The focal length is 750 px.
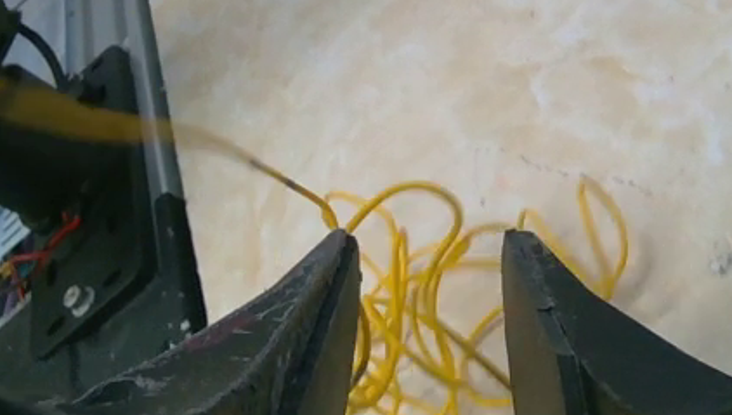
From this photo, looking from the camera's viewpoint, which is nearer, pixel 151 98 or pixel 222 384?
pixel 222 384

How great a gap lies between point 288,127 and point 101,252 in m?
0.106

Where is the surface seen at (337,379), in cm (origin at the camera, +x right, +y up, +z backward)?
(-0.4, -2.3, -10.6)

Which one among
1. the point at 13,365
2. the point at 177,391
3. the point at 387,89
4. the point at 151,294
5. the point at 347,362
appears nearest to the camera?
the point at 177,391

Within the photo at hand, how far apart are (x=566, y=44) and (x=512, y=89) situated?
2.5 centimetres

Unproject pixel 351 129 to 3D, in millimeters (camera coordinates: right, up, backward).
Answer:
(-5, 32, -309)

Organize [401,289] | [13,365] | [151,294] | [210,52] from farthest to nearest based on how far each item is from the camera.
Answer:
1. [210,52]
2. [13,365]
3. [151,294]
4. [401,289]

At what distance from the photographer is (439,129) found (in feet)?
0.907

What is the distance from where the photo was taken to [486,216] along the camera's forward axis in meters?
0.244

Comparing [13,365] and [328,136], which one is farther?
[13,365]

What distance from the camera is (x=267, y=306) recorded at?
0.106 metres

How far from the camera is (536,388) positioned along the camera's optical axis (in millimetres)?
88

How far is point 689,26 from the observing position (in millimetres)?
225

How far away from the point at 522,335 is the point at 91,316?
0.923 feet

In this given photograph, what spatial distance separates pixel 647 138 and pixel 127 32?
374 millimetres

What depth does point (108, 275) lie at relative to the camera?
0.351 metres

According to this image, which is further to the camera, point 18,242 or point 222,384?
point 18,242

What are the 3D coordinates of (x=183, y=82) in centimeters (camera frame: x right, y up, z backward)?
(-9.8, 6.9, -41.8)

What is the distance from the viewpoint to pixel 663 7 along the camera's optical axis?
0.772ft

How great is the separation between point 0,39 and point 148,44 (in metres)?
0.122

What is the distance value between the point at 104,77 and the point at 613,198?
0.335 m

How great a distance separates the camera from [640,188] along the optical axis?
213mm

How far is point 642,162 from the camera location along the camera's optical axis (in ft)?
0.707
